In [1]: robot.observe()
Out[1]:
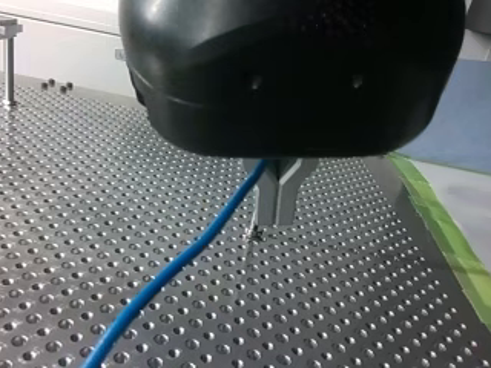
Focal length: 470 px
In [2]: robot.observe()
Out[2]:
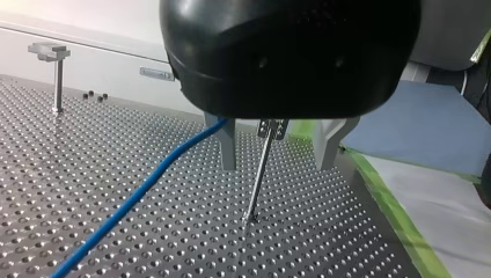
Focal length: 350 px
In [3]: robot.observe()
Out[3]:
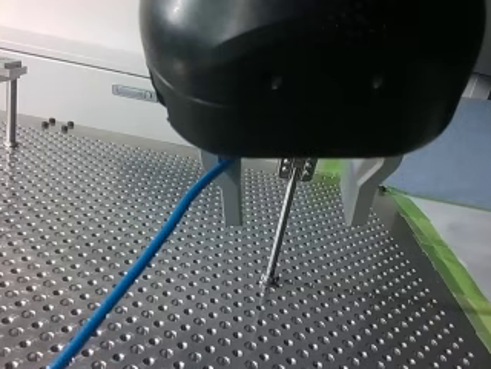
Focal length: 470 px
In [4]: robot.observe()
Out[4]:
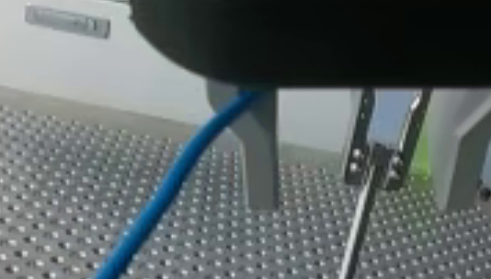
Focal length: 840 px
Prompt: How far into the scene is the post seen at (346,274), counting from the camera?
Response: ~407mm

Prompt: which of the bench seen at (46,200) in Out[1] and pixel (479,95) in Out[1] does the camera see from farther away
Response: pixel (479,95) in Out[1]

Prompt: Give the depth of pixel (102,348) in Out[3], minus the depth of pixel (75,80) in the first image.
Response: -921mm

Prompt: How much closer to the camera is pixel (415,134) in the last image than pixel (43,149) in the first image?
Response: 139mm

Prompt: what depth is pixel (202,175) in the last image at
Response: ~671mm

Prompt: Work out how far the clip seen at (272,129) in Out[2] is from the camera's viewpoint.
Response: ~386mm

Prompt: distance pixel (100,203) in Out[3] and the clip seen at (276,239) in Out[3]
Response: ~217mm

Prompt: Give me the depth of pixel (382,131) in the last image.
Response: ~1003mm

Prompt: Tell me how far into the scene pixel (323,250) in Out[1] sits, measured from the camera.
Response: ~443mm

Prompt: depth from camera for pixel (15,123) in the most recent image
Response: ~702mm

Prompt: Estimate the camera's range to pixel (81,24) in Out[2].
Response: ~1353mm

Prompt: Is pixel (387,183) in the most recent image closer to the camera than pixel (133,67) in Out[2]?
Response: yep

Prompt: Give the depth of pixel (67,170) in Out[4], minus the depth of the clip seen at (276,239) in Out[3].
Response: 202mm

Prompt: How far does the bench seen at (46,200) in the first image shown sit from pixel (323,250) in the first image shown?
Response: ~261mm

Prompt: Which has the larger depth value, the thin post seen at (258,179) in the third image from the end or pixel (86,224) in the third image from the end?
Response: the thin post seen at (258,179) in the third image from the end

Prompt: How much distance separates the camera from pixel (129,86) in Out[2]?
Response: ~1213mm

